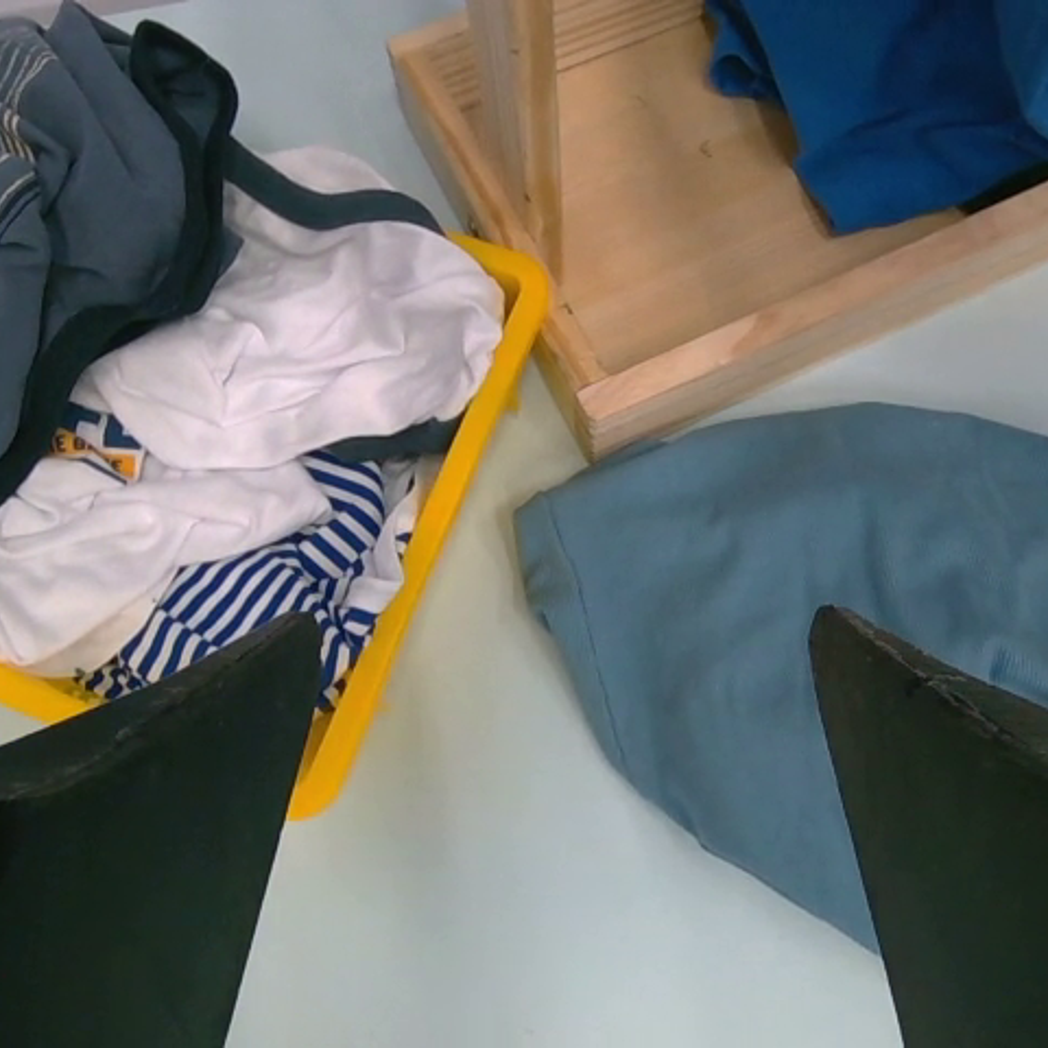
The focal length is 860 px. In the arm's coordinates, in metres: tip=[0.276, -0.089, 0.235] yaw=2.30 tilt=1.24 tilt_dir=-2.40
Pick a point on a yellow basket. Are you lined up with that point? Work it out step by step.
Yellow basket: at (49, 699)
Spot straight below the gripper: (583, 760)
Offset right in the image: about -0.198 m
Offset up in the image: about 0.016 m
Image right, in the arm's axes = (cos(yaw), sin(yaw)) = (cos(2.30), sin(2.30)) = (-0.666, 0.746)
Image up, in the arm's axes = (-sin(yaw), cos(yaw)) = (-0.746, -0.666)
Move = offset right * image right + offset up * image up = -0.198 * (-0.666, 0.746) + 0.016 * (-0.746, -0.666) = (0.120, -0.158) m
New position = tip + move = (0.276, -0.089) + (0.120, -0.158) = (0.396, -0.247) m
Distance to move = sqrt(0.120^2 + (-0.158)^2) = 0.198 m
Lined up (within 0.02 m)? 0.198 >= 0.02, so no
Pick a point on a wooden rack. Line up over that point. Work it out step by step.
Wooden rack: at (577, 136)
Spot straight below the gripper: (583, 760)
Offset right in the image: about -0.001 m
Offset up in the image: about 0.326 m
Image right, in the arm's axes = (cos(yaw), sin(yaw)) = (cos(2.30), sin(2.30)) = (-0.666, 0.746)
Image up, in the arm's axes = (-sin(yaw), cos(yaw)) = (-0.746, -0.666)
Move = offset right * image right + offset up * image up = -0.001 * (-0.666, 0.746) + 0.326 * (-0.746, -0.666) = (-0.243, -0.218) m
New position = tip + move = (0.276, -0.089) + (-0.243, -0.218) = (0.033, -0.307) m
Distance to move = sqrt((-0.243)^2 + (-0.218)^2) = 0.326 m
Lined up to begin with (within 0.02 m)? 0.326 >= 0.02, so no
